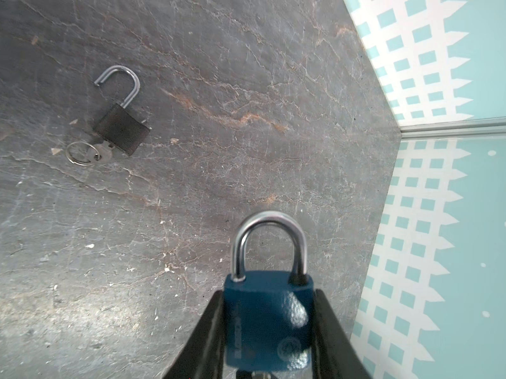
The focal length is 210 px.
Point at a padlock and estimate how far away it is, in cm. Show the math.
Pixel: (268, 297)
Edge pixels: (224, 291), (312, 291)
Apparent size = 312 − 224 = 88 px
Actual size ≈ 3.5 cm
Depth = focal length × actual size / apparent size = 210 × 3.5 / 88 = 8.4 cm
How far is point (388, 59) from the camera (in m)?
0.509
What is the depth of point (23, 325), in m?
0.159
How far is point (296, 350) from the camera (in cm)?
8.5
